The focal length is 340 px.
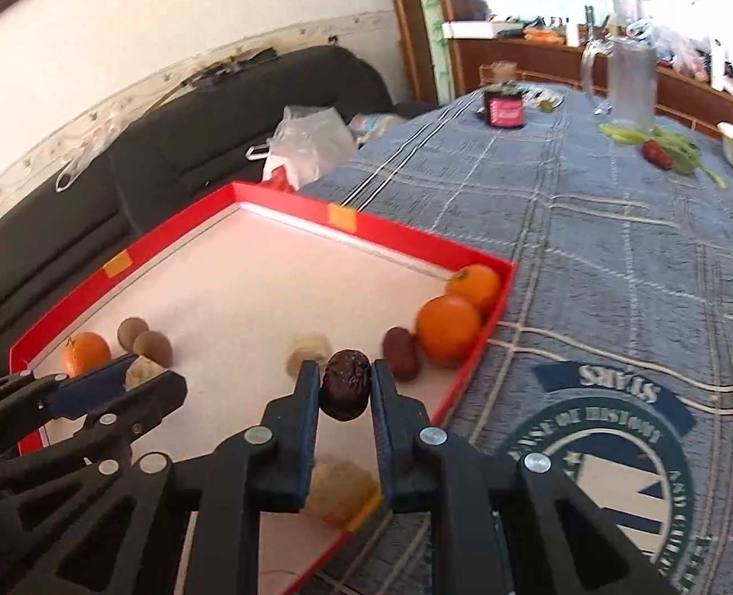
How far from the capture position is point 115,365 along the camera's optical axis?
0.131 meters

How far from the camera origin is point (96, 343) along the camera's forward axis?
0.161m

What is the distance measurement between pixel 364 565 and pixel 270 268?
19.2 centimetres

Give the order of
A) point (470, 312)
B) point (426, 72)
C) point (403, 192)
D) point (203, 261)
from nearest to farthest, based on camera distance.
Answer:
point (470, 312), point (203, 261), point (403, 192), point (426, 72)

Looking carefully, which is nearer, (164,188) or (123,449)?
(123,449)

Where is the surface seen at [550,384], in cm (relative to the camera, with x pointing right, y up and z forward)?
(9.0, -4.3, 14.8)

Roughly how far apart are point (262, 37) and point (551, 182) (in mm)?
1284

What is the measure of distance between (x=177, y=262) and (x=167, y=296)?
4.3 cm

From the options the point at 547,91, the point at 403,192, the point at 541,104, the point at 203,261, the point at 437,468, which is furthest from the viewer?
the point at 547,91

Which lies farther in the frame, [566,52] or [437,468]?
[566,52]

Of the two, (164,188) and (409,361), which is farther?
(164,188)

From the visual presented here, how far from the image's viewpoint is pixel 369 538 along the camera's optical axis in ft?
0.371

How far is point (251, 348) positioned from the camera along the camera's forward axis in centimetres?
18.2

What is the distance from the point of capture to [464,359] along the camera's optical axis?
5.90 inches

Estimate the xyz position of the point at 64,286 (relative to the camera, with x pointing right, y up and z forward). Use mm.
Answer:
(-868, 23, 708)

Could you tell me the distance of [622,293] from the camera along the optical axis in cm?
17.4

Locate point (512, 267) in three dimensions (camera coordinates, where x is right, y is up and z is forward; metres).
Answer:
(0.078, 0.016, 0.171)

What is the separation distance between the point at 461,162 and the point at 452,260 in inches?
7.16

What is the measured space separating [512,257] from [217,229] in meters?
0.240

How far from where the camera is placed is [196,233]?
0.277 meters

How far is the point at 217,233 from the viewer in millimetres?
274

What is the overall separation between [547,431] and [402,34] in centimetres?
153.9

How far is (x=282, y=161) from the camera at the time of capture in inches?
29.09
